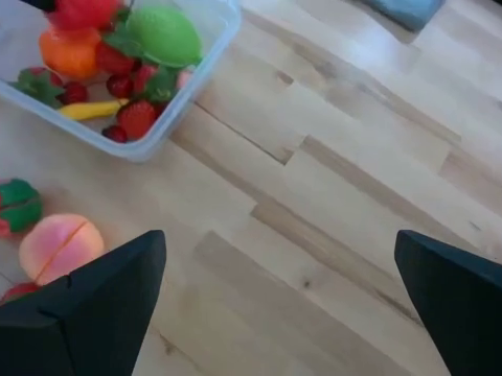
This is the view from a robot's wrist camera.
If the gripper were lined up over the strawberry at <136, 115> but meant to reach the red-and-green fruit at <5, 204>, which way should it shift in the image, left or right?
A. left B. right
A

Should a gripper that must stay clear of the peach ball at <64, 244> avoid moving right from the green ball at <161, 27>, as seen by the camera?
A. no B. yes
A

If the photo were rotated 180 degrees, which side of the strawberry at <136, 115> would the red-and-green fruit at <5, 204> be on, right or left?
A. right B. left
A

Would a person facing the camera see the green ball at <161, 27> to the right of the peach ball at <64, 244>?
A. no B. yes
A

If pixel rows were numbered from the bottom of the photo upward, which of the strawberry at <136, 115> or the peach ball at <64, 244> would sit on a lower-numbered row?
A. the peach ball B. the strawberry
A

